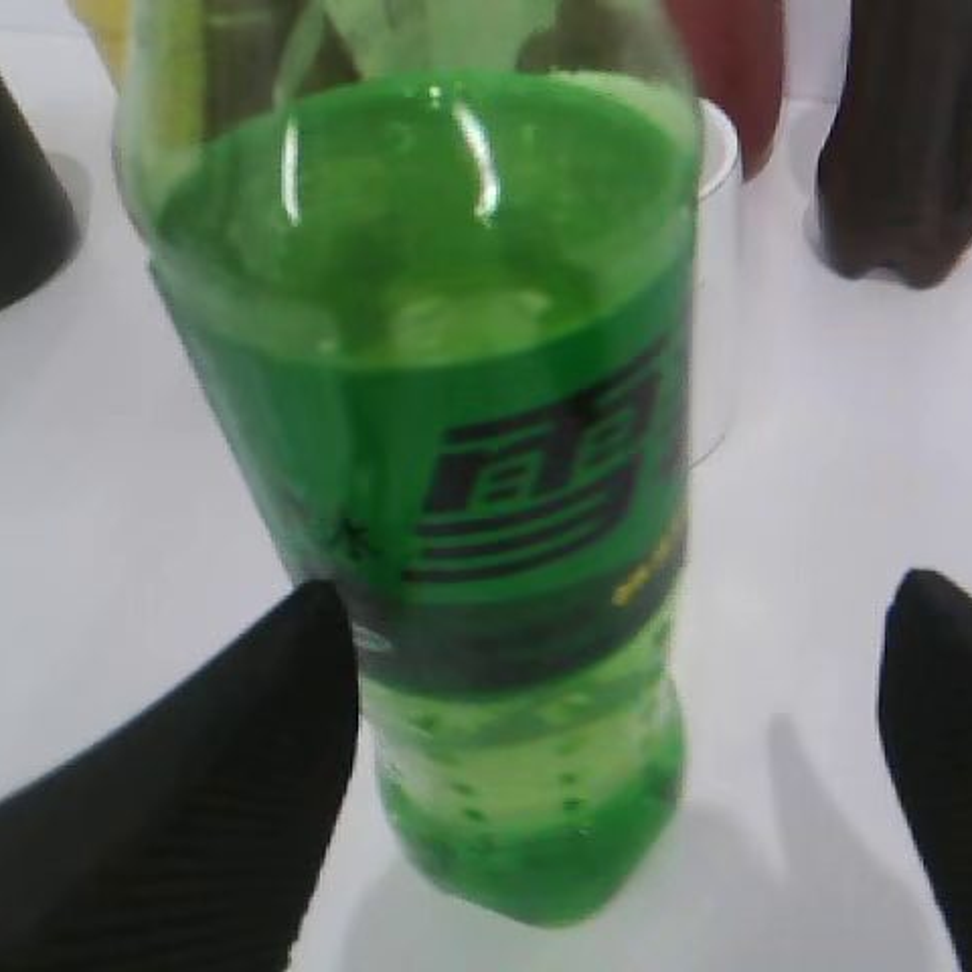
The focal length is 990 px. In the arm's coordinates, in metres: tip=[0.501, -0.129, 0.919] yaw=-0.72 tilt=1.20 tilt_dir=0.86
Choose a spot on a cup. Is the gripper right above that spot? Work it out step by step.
Cup: pixel (719, 385)
Spot straight below the gripper: (629, 888)
Gap right in the picture ≈ 0.023 m
Gap up in the picture ≈ 0.110 m
Picture right, in the arm's axes = (cos(yaw), sin(yaw)) = (cos(-0.72), sin(-0.72)) = (0.752, -0.659)
Picture up, in the arm's axes = (-sin(yaw), cos(yaw)) = (0.659, 0.752)
Move = gap right × picture right + gap up × picture up = 0.023 × (0.752, -0.659) + 0.110 × (0.659, 0.752) = (0.090, 0.068) m
New position = tip + move = (0.501, -0.129) + (0.090, 0.068) = (0.591, -0.061) m
Length of the move = √(0.090² + 0.068²) = 0.113 m
Lined up (within 0.02 m)? 0.113 ≥ 0.02, so no
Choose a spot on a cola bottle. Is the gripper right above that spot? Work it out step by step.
Cola bottle: pixel (914, 146)
Spot straight below the gripper: (629, 888)
Gap right in the picture ≈ 0.080 m
Gap up in the picture ≈ 0.177 m
Picture right, in the arm's axes = (cos(yaw), sin(yaw)) = (cos(-0.72), sin(-0.72)) = (0.752, -0.659)
Picture up, in the arm's axes = (-sin(yaw), cos(yaw)) = (0.659, 0.752)
Move = gap right × picture right + gap up × picture up = 0.080 × (0.752, -0.659) + 0.177 × (0.659, 0.752) = (0.177, 0.080) m
New position = tip + move = (0.501, -0.129) + (0.177, 0.080) = (0.678, -0.049) m
Length of the move = √(0.177² + 0.080²) = 0.194 m
Lined up (within 0.02 m)? 0.194 ≥ 0.02, so no
